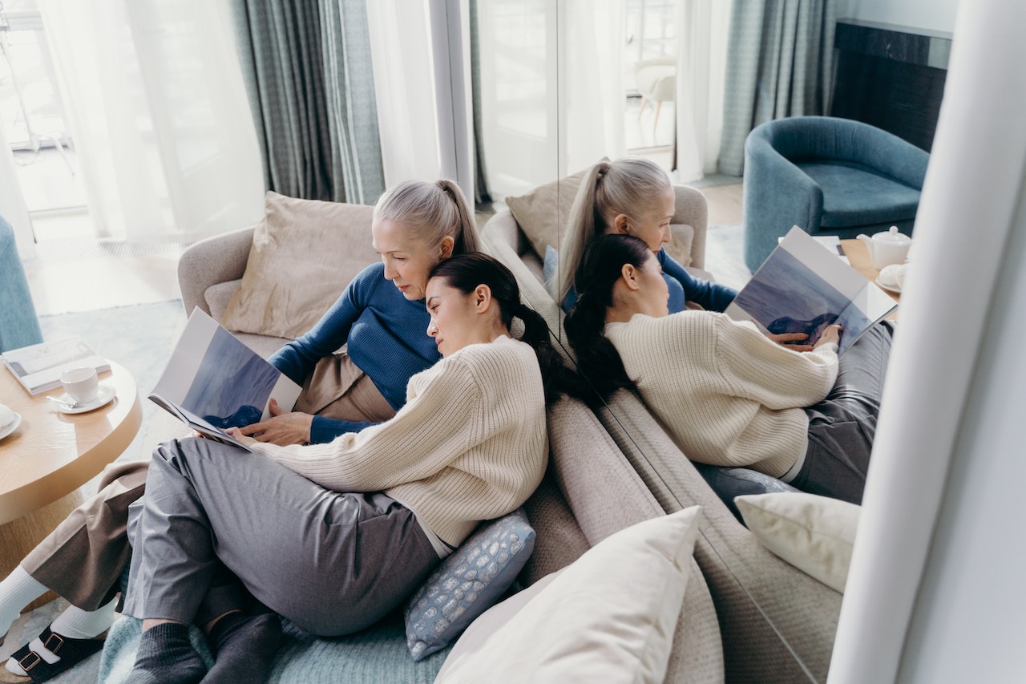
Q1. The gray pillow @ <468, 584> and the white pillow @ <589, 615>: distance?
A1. The distance is about 47cm.

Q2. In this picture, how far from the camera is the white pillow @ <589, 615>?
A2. The camera is 156cm from the white pillow @ <589, 615>.

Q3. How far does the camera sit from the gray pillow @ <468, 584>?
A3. It's 198cm away.

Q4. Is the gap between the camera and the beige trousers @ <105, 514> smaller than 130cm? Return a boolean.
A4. False

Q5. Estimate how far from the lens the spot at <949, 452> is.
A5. It's 123cm away.

